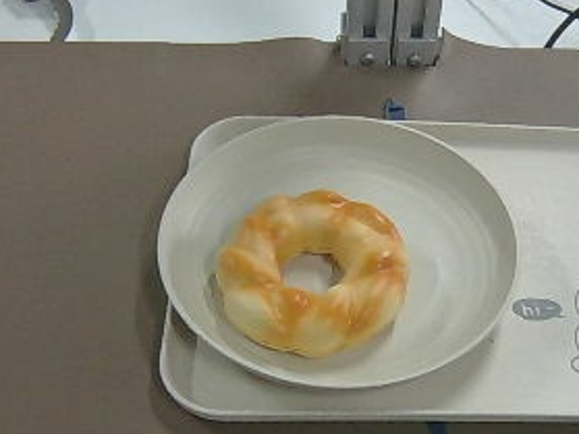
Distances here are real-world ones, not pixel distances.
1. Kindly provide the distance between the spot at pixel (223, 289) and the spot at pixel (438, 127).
About 19.8 cm
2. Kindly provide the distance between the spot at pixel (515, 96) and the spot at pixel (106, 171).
About 27.5 cm
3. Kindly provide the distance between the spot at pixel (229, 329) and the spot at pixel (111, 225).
About 11.4 cm
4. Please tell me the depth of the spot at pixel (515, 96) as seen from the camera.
About 65.9 cm
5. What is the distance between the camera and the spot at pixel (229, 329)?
About 50.5 cm
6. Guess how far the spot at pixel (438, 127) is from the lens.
About 62.6 cm
